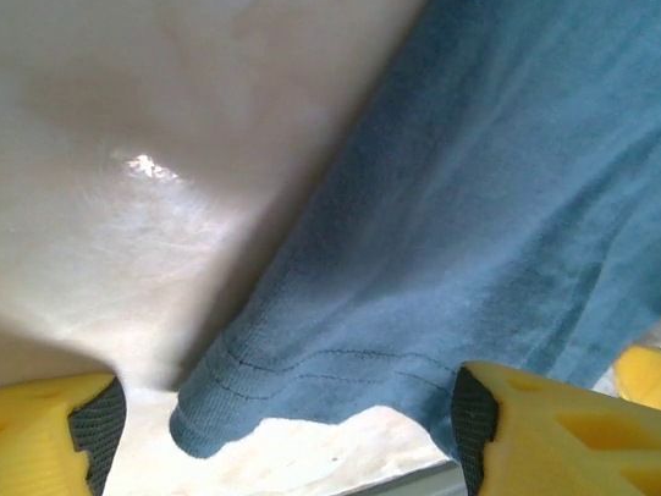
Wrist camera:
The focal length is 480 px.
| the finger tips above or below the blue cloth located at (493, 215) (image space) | below |
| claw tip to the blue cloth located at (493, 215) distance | 0.05 m |
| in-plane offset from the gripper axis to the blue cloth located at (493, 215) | 0.04 m right and 0.03 m up |
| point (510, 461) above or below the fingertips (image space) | below |
